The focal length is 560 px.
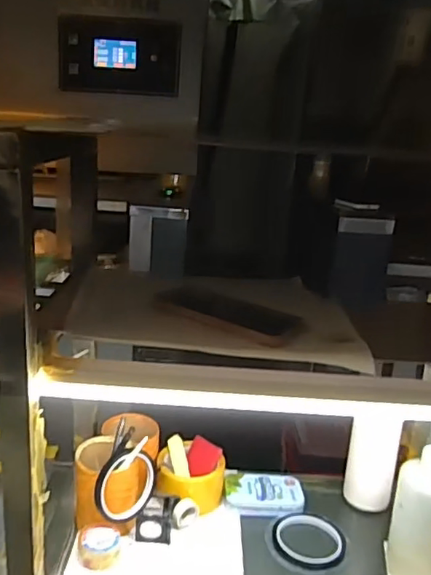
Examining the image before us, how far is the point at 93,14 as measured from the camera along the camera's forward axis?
216.9 cm

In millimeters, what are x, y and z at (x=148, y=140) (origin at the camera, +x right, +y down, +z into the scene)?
(-294, -649, 2435)

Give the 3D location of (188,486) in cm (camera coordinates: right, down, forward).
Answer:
(-3.8, 27.6, 77.2)

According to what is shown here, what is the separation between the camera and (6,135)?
439mm

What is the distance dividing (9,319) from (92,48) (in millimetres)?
2042

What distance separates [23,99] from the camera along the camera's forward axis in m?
2.360

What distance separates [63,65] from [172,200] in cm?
91.9

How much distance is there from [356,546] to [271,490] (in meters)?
0.133

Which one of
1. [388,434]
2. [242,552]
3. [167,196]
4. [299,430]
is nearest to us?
[242,552]

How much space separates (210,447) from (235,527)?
0.377 ft

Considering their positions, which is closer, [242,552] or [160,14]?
[242,552]

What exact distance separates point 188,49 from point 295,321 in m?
1.966

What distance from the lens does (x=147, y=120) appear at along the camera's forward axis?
2375 mm

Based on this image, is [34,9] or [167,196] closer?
[167,196]

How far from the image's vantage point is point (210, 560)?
0.706 m

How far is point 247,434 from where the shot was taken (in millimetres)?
1762

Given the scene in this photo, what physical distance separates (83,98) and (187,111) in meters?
0.448

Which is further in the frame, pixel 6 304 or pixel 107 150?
pixel 107 150

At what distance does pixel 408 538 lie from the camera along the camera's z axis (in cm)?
66.5

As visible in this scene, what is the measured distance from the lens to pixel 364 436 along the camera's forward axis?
812 millimetres

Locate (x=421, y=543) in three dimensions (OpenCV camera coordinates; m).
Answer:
(0.238, 0.295, 0.655)

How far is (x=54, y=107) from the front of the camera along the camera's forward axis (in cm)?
232.9

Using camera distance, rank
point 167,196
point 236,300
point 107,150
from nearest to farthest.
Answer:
point 236,300, point 167,196, point 107,150
